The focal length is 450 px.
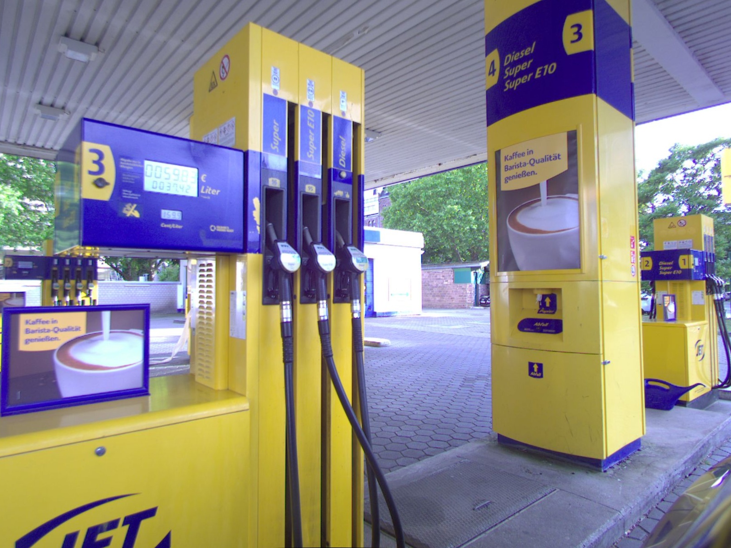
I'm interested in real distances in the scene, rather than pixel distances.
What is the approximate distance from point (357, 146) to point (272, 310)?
19.5 metres

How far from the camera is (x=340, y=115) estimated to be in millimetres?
1647

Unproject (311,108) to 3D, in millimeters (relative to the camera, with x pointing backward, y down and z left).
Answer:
(-1565, -555, 189)

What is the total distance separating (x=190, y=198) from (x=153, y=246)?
9.5 inches

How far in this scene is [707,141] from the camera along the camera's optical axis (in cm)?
2321

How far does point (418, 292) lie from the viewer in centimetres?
2581

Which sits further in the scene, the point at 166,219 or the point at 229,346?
the point at 229,346

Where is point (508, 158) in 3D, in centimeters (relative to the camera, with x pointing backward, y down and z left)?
(-378, -91, -116)

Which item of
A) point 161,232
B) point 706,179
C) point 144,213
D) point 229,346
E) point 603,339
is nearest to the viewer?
point 161,232

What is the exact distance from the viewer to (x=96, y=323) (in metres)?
7.20

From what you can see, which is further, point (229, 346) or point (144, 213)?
point (229, 346)

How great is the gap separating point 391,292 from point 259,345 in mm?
13911

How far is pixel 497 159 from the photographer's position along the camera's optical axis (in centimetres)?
391

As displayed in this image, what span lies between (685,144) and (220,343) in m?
25.6

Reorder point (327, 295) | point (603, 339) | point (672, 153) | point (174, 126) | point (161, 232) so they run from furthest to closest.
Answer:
1. point (672, 153)
2. point (603, 339)
3. point (327, 295)
4. point (174, 126)
5. point (161, 232)

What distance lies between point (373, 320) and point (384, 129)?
63.5ft

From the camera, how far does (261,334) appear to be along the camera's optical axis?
14023 millimetres

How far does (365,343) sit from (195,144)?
10518 millimetres

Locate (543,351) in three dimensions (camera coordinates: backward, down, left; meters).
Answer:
(-11.27, 1.79, -4.26)

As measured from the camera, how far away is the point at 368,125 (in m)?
1.76

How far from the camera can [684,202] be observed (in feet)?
76.7

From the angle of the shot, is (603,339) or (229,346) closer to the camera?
(229,346)

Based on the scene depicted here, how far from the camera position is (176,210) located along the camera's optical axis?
4.05 feet
